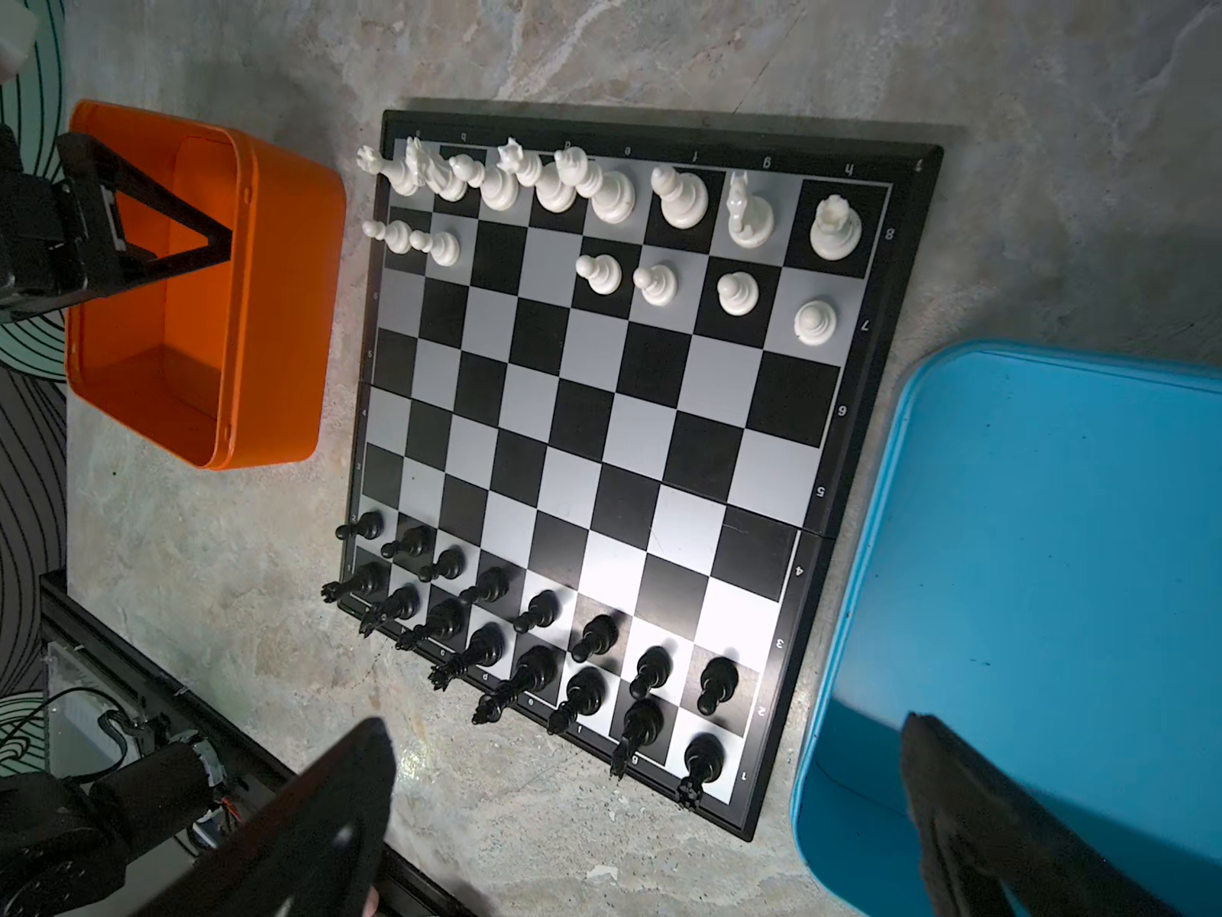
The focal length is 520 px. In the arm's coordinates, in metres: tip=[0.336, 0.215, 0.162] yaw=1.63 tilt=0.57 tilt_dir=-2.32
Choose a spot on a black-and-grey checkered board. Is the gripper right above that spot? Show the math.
Black-and-grey checkered board: pixel (625, 444)
Spot straight below the gripper: (769, 555)
Error right in the picture ≈ -0.068 m
Error up in the picture ≈ 0.043 m
Picture right, in the arm's axes = (cos(yaw), sin(yaw)) = (cos(1.63), sin(1.63)) = (-0.059, 0.998)
Picture up, in the arm's axes = (-sin(yaw), cos(yaw)) = (-0.998, -0.059)
Move = error right × picture right + error up × picture up = -0.068 × (-0.059, 0.998) + 0.043 × (-0.998, -0.059) = (-0.039, -0.070) m
New position = tip + move = (0.336, 0.215) + (-0.039, -0.070) = (0.297, 0.145) m
Distance to move = √((-0.039)² + (-0.070)²) = 0.080 m
Lined up (within 0.02 m)? 0.080 ≥ 0.02, so no
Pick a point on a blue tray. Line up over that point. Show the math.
Blue tray: pixel (1104, 581)
Spot straight below the gripper: (769, 555)
Error right in the picture ≈ 0.117 m
Error up in the picture ≈ -0.001 m
Picture right, in the arm's axes = (cos(yaw), sin(yaw)) = (cos(1.63), sin(1.63)) = (-0.059, 0.998)
Picture up, in the arm's axes = (-sin(yaw), cos(yaw)) = (-0.998, -0.059)
Move = error right × picture right + error up × picture up = 0.117 × (-0.059, 0.998) + (-0.001) × (-0.998, -0.059) = (-0.006, 0.117) m
New position = tip + move = (0.336, 0.215) + (-0.006, 0.117) = (0.330, 0.332) m
Distance to move = √((-0.006)² + 0.117²) = 0.117 m
Lined up already (within 0.02 m)? 0.117 ≥ 0.02, so no
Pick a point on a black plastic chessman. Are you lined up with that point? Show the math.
Black plastic chessman: pixel (534, 676)
Spot straight below the gripper: (769, 555)
Error right in the picture ≈ -0.116 m
Error up in the picture ≈ -0.068 m
Picture right, in the arm's axes = (cos(yaw), sin(yaw)) = (cos(1.63), sin(1.63)) = (-0.059, 0.998)
Picture up, in the arm's axes = (-sin(yaw), cos(yaw)) = (-0.998, -0.059)
Move = error right × picture right + error up × picture up = -0.116 × (-0.059, 0.998) + (-0.068) × (-0.998, -0.059) = (0.075, -0.112) m
New position = tip + move = (0.336, 0.215) + (0.075, -0.112) = (0.411, 0.103) m
Distance to move = √(0.075² + (-0.112)²) = 0.135 m
Lined up (within 0.02 m)? 0.135 ≥ 0.02, so no
